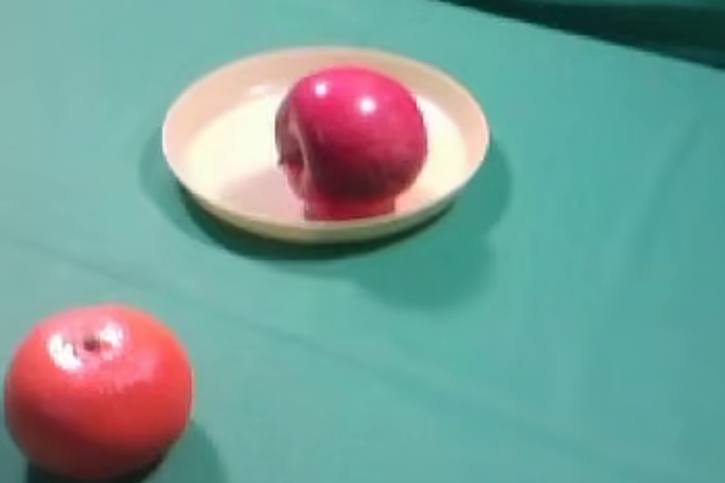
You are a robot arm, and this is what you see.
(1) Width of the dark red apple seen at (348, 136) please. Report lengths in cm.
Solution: 7.2 cm.
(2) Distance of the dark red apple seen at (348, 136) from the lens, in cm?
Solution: 45.6 cm.
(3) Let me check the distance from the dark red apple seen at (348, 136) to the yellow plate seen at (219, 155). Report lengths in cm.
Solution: 9.8 cm.
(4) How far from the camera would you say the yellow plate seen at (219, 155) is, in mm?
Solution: 528 mm.
